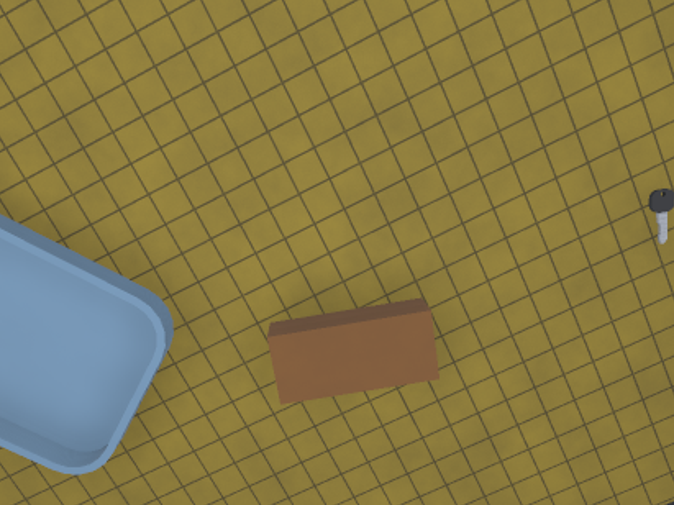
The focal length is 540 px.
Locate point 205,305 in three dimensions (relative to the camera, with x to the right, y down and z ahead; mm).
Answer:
(-109, 45, 446)

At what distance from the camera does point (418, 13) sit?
41.2 cm

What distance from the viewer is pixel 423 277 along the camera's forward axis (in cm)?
45.0

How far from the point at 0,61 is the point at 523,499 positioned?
56.8cm

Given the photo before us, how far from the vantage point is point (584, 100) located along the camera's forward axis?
430 millimetres

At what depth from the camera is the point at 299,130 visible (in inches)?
16.65

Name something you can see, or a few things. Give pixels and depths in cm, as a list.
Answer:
- key (661,210): 44.6 cm
- tray (17,332): 43.9 cm
- block (353,351): 42.2 cm

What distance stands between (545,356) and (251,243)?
0.876 feet

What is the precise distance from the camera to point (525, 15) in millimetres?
416

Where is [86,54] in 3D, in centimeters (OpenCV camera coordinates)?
(-18.7, -14.7, 40.5)

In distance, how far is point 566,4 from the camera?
41.6cm

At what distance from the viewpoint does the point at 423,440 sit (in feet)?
1.571

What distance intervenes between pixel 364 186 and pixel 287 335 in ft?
0.433

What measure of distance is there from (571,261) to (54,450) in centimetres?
46.4

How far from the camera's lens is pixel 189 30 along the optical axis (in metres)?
0.405
